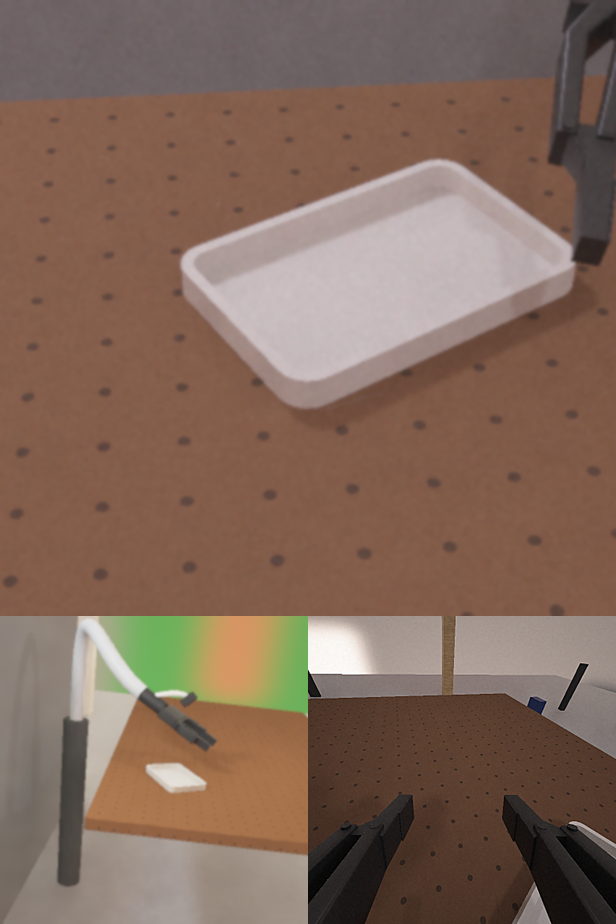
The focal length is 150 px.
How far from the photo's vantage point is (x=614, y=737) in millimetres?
1901

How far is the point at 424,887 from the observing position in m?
0.143

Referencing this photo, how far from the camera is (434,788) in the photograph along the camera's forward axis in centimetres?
23.4

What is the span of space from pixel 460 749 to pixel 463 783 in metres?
0.095

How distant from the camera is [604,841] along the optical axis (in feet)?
0.585

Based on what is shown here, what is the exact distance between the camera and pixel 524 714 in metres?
0.492

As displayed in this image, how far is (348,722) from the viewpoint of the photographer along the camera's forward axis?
1.204 ft

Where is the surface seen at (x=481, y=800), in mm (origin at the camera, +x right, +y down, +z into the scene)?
(28, 45, 224)

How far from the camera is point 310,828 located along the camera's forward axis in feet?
0.565

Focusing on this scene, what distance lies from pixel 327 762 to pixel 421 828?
21.3 centimetres

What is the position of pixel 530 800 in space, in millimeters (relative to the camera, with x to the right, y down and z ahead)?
(101, 45, 233)

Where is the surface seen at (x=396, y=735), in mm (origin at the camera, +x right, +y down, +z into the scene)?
(-150, -78, 340)

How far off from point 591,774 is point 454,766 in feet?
0.820

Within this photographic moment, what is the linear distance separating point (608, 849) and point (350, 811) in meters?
0.311

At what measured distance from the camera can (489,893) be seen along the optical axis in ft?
0.474

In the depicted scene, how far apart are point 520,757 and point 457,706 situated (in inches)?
11.64

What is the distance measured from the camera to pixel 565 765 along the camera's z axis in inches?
12.01
